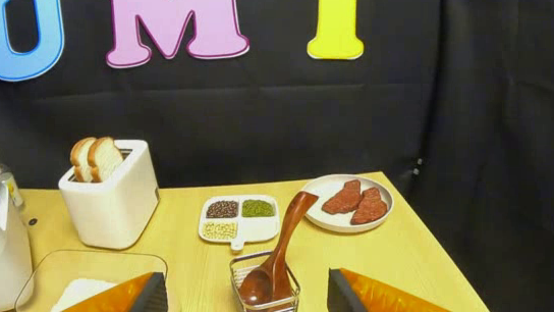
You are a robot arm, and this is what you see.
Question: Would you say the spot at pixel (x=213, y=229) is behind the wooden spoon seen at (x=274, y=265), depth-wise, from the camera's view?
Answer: yes

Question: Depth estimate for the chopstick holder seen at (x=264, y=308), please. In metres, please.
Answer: 0.359

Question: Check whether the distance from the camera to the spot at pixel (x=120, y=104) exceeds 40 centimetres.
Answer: yes

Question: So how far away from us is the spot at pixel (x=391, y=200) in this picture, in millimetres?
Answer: 645

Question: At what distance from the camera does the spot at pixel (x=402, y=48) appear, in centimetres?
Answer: 84.1

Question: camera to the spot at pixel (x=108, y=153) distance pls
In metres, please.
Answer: 0.559

